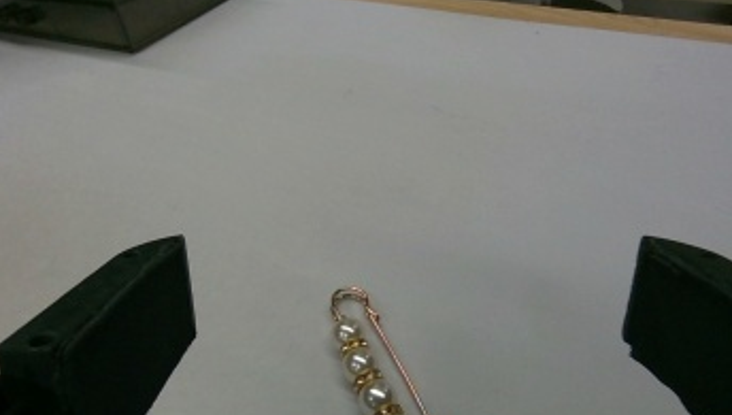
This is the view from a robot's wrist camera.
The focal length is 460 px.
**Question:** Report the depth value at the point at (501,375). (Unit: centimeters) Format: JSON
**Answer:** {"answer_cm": 15.1}

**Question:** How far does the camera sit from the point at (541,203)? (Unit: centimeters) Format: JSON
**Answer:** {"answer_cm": 21.1}

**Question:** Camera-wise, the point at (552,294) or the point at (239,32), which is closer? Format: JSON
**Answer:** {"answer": "point at (552,294)"}

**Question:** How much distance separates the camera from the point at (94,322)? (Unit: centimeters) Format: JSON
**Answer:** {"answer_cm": 6.3}

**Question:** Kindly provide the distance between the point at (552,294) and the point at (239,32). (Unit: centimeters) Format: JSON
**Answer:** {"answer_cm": 31.6}

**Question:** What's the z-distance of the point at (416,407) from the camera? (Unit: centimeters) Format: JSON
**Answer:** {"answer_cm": 14.5}

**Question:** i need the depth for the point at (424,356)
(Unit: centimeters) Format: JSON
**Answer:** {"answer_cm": 15.8}

